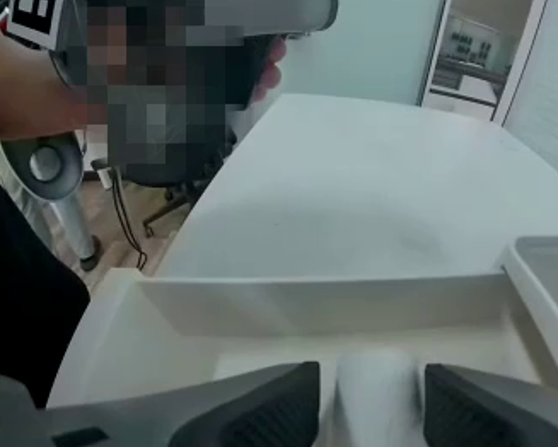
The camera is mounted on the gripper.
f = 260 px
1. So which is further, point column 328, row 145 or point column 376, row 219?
point column 328, row 145
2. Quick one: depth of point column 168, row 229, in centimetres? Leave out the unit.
197
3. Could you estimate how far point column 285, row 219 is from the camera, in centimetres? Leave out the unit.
24
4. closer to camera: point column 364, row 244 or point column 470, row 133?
point column 364, row 244
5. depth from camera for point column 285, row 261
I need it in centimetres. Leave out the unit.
20
